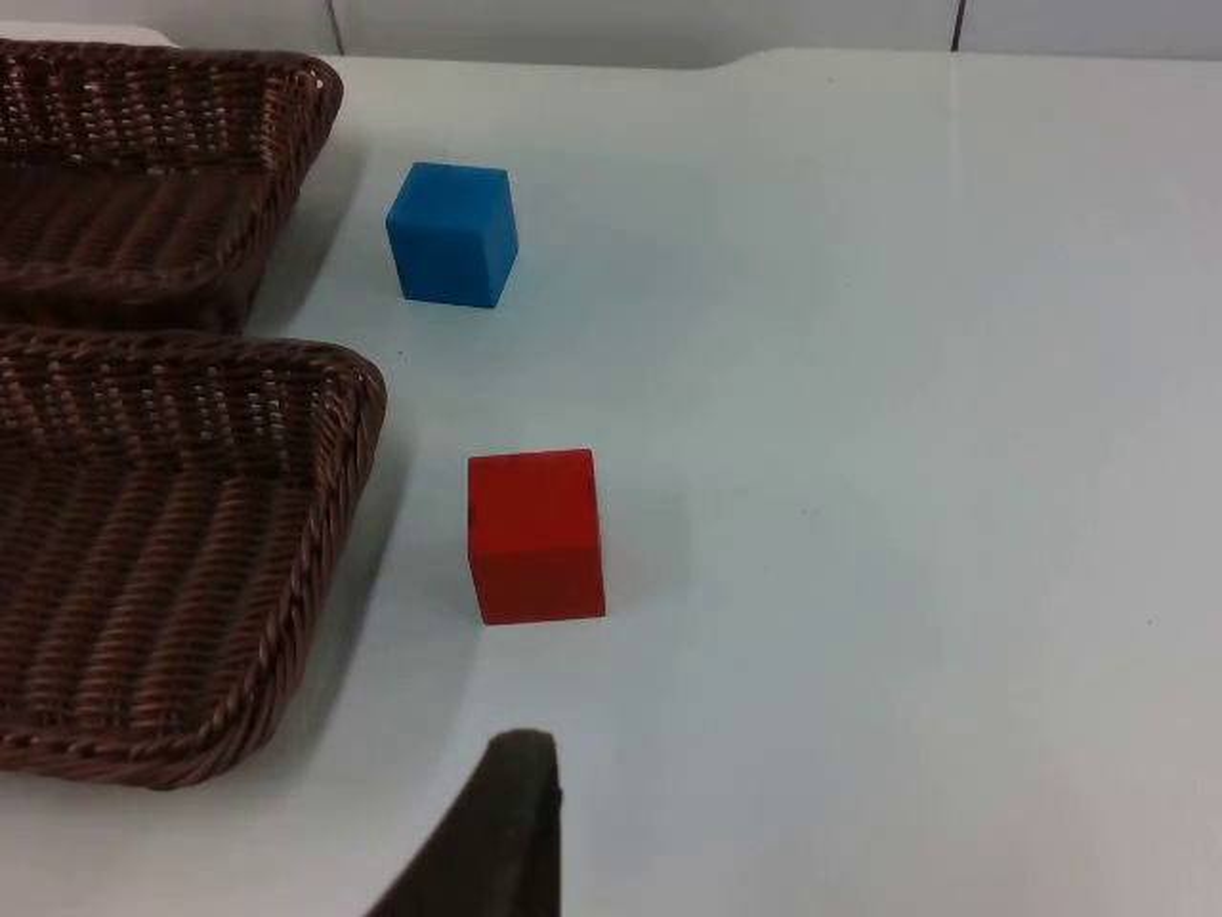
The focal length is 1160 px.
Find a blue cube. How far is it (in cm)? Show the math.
Pixel: (451, 230)
Opposite edges: (445, 301), (457, 166)
Apparent span = √((457 - 445)² + (301 - 166)²) = 136 px
Real span ≈ 6.7 cm
Depth = focal length · real span / apparent span = 1160 · 6.7 / 136 = 57.1 cm
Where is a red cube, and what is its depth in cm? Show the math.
Pixel: (531, 501)
Opposite edges: (527, 453), (539, 619)
Apparent span = √((539 - 527)² + (619 - 453)²) = 166 px
Real span ≈ 6.6 cm
Depth = focal length · real span / apparent span = 1160 · 6.6 / 166 = 46.1 cm
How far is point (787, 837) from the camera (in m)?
0.40
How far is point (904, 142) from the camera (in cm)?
66.6
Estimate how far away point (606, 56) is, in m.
0.77
